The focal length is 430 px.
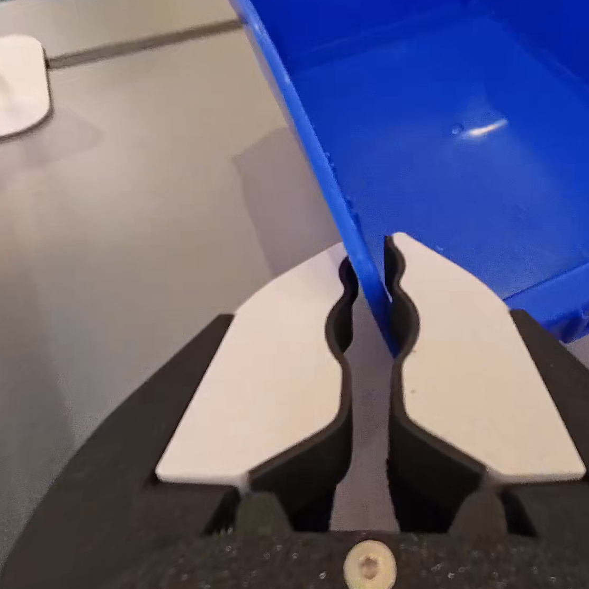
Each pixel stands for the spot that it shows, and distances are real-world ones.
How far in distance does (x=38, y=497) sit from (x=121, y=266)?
0.426 feet

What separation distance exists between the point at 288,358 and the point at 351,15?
30.6 centimetres

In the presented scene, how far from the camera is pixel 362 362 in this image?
231 mm

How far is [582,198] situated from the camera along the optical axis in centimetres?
19.9

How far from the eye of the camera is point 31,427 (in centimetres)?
24.4

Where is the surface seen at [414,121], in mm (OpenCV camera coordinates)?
(77, -109, 252)

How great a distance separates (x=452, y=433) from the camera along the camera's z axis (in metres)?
0.066

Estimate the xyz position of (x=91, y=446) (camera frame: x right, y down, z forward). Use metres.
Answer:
(-0.030, 0.023, 0.075)

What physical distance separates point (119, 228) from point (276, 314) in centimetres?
24.7

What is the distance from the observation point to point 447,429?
0.067m

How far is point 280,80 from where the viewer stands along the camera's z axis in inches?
5.85

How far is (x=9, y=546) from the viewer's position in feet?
0.705

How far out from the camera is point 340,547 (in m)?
0.052

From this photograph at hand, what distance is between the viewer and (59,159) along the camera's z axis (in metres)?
0.363

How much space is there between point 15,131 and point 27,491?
288 mm

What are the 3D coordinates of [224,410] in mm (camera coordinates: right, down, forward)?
(-10, 19, 77)
